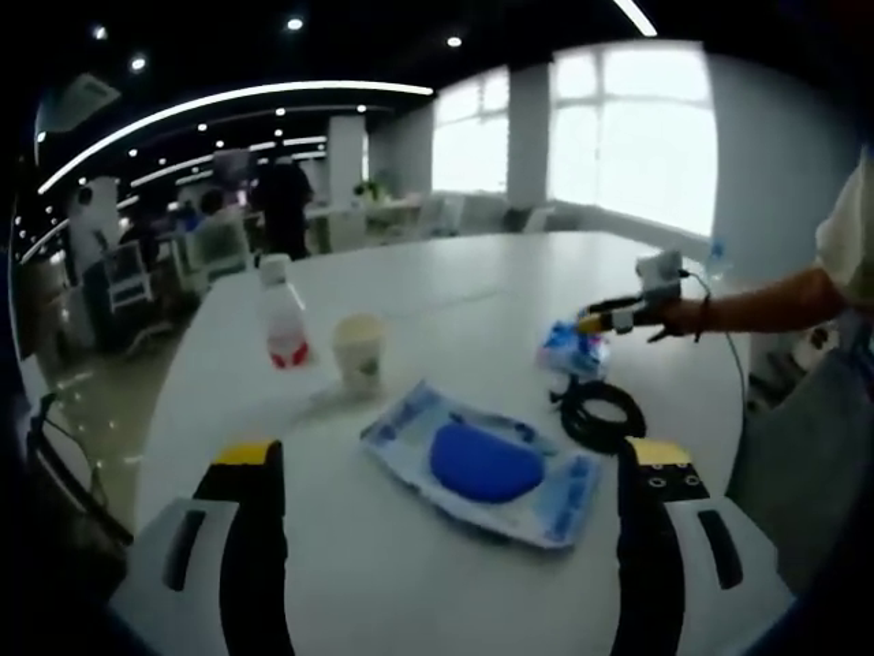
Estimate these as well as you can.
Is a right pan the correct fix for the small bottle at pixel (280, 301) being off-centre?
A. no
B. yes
A
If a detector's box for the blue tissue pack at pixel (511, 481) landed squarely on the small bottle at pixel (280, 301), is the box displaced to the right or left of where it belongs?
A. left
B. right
A
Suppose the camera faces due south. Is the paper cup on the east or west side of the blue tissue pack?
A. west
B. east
B
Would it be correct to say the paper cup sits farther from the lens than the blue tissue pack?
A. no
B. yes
B
